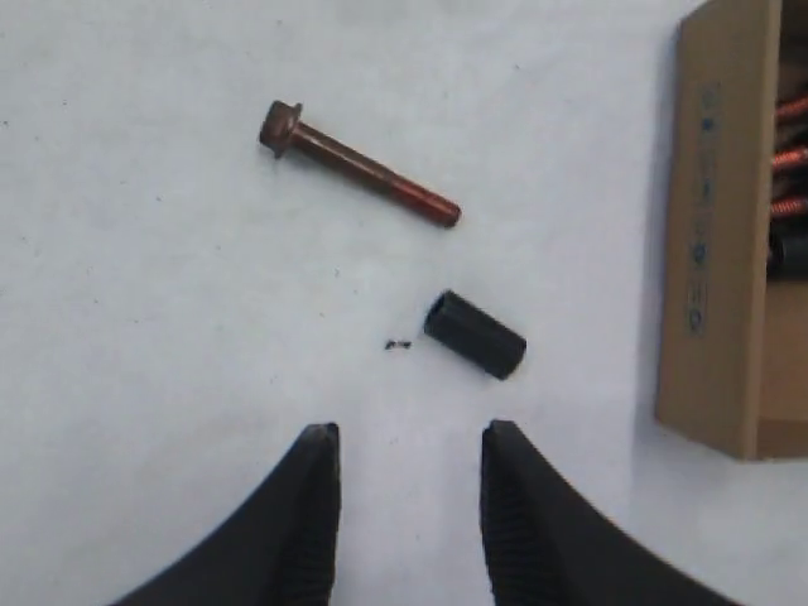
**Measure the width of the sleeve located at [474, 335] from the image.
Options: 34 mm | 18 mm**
18 mm

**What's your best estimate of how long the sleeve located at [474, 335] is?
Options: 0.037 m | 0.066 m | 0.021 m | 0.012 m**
0.037 m

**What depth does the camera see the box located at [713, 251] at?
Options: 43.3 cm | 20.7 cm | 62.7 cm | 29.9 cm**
20.7 cm

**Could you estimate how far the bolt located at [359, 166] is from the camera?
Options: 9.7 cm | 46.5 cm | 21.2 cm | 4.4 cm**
21.2 cm

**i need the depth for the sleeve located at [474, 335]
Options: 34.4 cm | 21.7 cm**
21.7 cm

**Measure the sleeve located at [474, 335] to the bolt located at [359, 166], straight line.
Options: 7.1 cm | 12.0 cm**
7.1 cm

